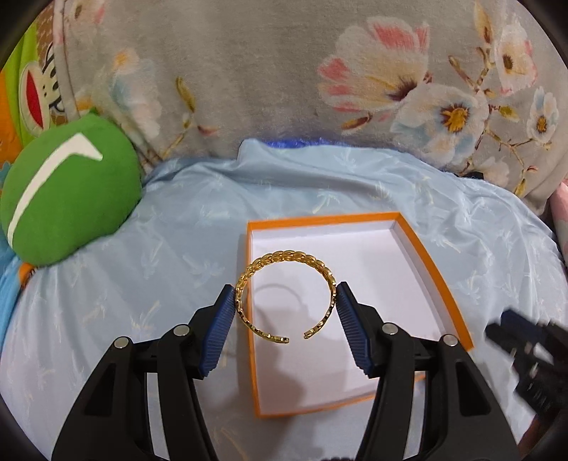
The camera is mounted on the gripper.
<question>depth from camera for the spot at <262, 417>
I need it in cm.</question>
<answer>12.6 cm.</answer>
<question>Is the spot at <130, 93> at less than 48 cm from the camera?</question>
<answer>Yes.</answer>
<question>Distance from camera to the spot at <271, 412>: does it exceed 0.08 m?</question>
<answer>Yes.</answer>
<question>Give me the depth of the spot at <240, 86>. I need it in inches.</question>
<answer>11.1 in.</answer>
